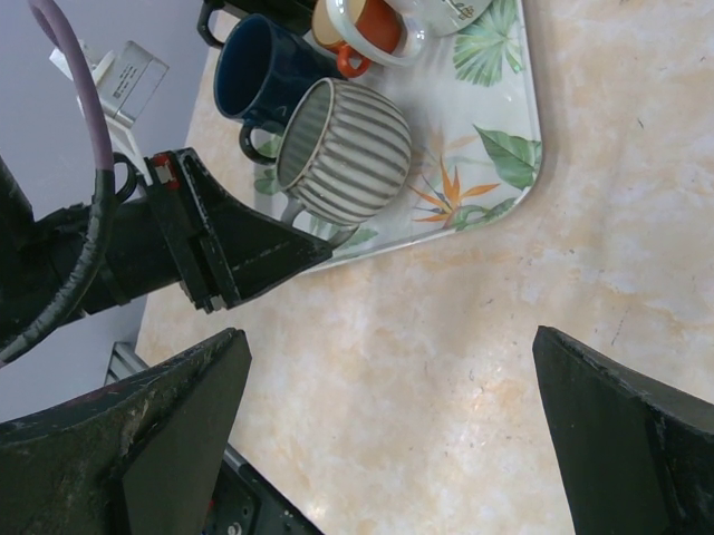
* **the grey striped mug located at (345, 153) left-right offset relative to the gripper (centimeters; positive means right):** -3.4
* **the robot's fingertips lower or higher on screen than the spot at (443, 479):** higher
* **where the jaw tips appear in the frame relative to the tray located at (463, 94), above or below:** below
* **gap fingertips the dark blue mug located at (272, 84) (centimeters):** 29.8
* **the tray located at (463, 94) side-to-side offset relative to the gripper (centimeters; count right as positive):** 5.0
